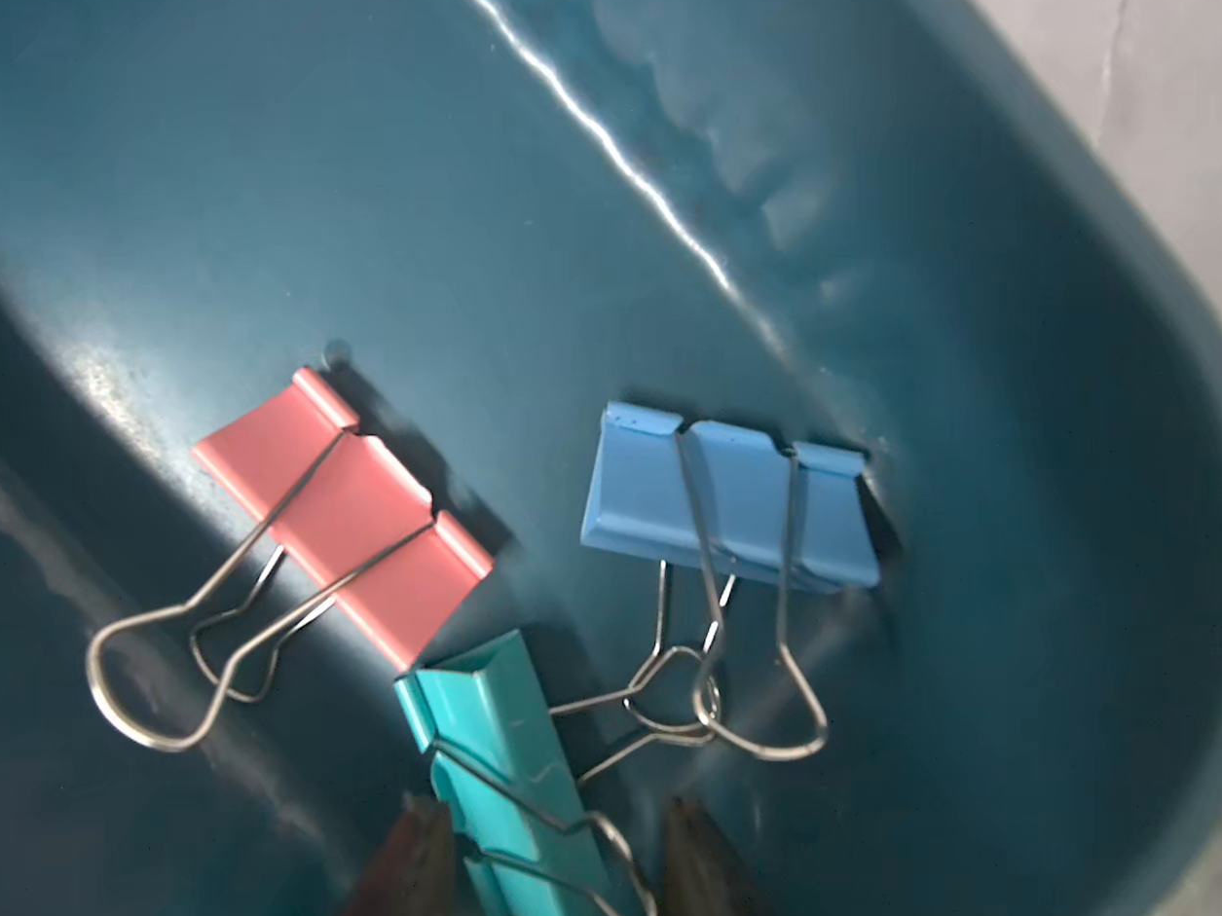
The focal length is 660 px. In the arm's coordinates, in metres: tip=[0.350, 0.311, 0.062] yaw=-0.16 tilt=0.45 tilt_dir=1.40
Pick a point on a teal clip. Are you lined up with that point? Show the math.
Teal clip: at (497, 787)
Where the gripper would land: (560, 736)
Offset right in the image ≈ -0.011 m
Offset up in the image ≈ -0.006 m
Image right, in the arm's axes = (cos(yaw), sin(yaw)) = (cos(-0.16), sin(-0.16)) = (0.987, -0.159)
Image up, in the arm's axes = (-sin(yaw), cos(yaw)) = (0.159, 0.987)
Move = offset right · image right + offset up · image up = -0.011 · (0.987, -0.159) + (-0.006) · (0.159, 0.987) = (-0.012, -0.004) m
New position = tip + move = (0.350, 0.311) + (-0.012, -0.004) = (0.338, 0.307) m
Length of the move = √((-0.012)² + (-0.004)²) = 0.013 m
Lined up (within 0.02 m)? 0.013 < 0.02, so yes
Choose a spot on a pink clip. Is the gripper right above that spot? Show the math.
Pink clip: at (344, 513)
Where the gripper would land: (560, 736)
Offset right in the image ≈ -0.039 m
Offset up in the image ≈ 0.041 m
Image right, in the arm's axes = (cos(yaw), sin(yaw)) = (cos(-0.16), sin(-0.16)) = (0.987, -0.159)
Image up, in the arm's axes = (-sin(yaw), cos(yaw)) = (0.159, 0.987)
Move = offset right · image right + offset up · image up = -0.039 · (0.987, -0.159) + 0.041 · (0.159, 0.987) = (-0.032, 0.047) m
New position = tip + move = (0.350, 0.311) + (-0.032, 0.047) = (0.318, 0.358) m
Length of the move = √((-0.032)² + 0.047²) = 0.057 m
Lined up (within 0.02 m)? 0.057 ≥ 0.02, so no
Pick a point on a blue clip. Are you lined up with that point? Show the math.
Blue clip: at (728, 503)
Where the gripper would land: (560, 736)
Offset right in the image ≈ 0.030 m
Offset up in the image ≈ 0.043 m
Image right, in the arm's axes = (cos(yaw), sin(yaw)) = (cos(-0.16), sin(-0.16)) = (0.987, -0.159)
Image up, in the arm's axes = (-sin(yaw), cos(yaw)) = (0.159, 0.987)
Move = offset right · image right + offset up · image up = 0.030 · (0.987, -0.159) + 0.043 · (0.159, 0.987) = (0.036, 0.038) m
New position = tip + move = (0.350, 0.311) + (0.036, 0.038) = (0.386, 0.349) m
Length of the move = √(0.036² + 0.038²) = 0.052 m
Lined up (within 0.02 m)? 0.052 ≥ 0.02, so no
